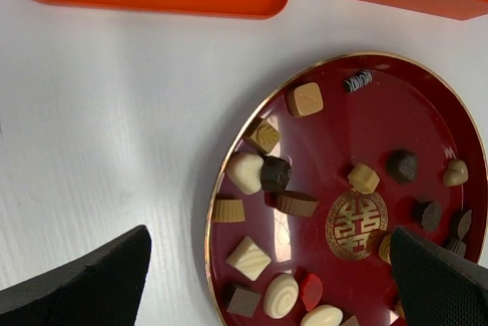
I'm about to grab the white chocolate near 281,296. How wide is it (millimetres)? A rough figure will do.
=> 27 mm
Tell me the distance from the viewpoint to the white chocolate near 281,296. Report lengths in millimetres. A rough figure will do.
=> 329 mm
How far does the white chocolate near 281,296 extend at its longest (millimetres)? A rough figure will do.
=> 38 mm
What's the spatial distance between the dark red plate near 408,109 and the gold emblem near 356,221 (millimetres)? A rough figure will do.
=> 117 mm
